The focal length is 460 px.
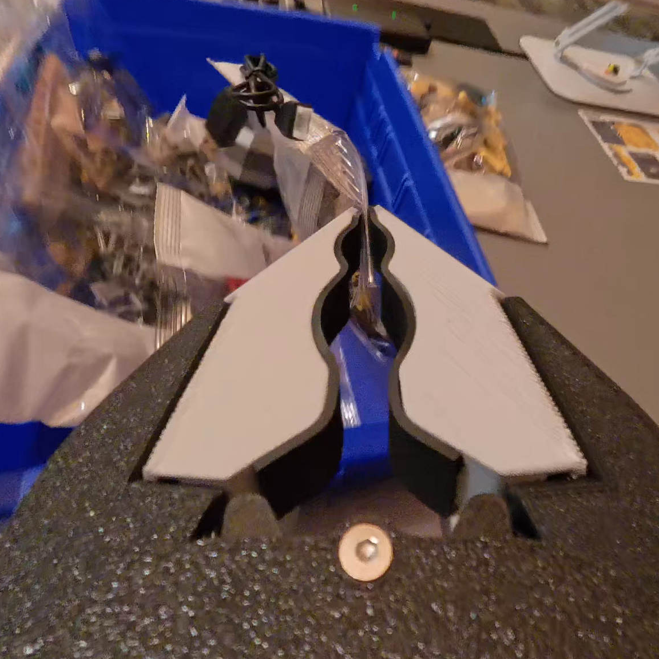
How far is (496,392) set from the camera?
76mm

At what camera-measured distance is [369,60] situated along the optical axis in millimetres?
325

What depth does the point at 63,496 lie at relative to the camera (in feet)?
0.225

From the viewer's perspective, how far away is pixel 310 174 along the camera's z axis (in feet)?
0.488

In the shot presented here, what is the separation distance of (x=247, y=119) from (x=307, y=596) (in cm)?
15.0

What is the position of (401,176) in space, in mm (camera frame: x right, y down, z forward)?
(46, -97, 270)

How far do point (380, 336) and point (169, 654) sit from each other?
0.228 m

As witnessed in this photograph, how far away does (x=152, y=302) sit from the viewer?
21.3cm

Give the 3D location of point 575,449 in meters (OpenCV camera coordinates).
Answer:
(0.036, 0.017, 0.068)

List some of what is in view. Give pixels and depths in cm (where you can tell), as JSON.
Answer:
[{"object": "blue bin", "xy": [308, 48], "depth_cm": 31.7}, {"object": "coiled black cable", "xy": [257, 90]}]

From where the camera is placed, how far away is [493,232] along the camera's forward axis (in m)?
0.370

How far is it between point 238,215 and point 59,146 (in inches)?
4.09

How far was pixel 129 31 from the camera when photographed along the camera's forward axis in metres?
0.294

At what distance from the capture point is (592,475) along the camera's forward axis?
0.065 meters
